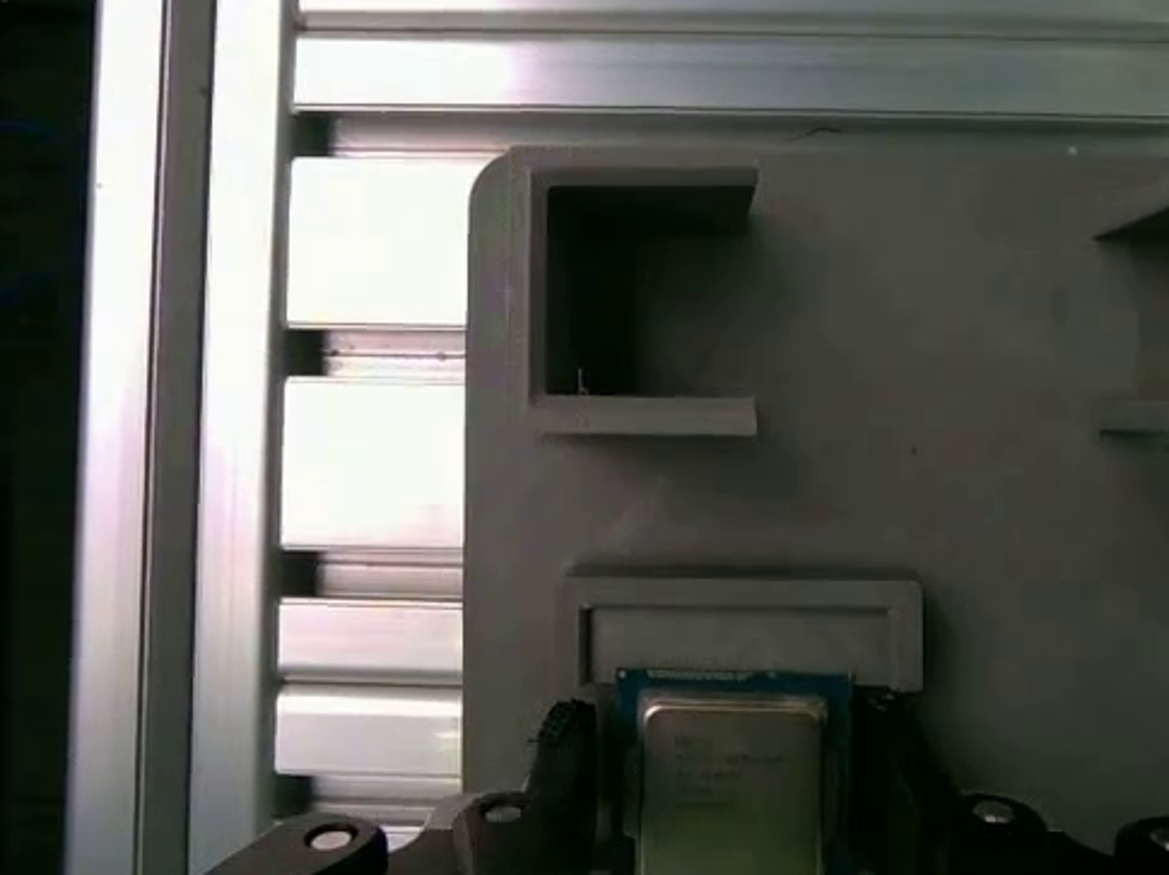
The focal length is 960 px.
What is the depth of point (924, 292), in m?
0.164
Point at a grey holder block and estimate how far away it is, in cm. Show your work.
Pixel: (854, 627)
Endpoints: (560, 633), (921, 633)
Apparent size = 921 - 560 = 361 px
Real size ≈ 5.7 cm
Depth = focal length × real size / apparent size = 960 × 5.7 / 361 = 15.2 cm
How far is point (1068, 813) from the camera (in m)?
0.160
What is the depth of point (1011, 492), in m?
0.162
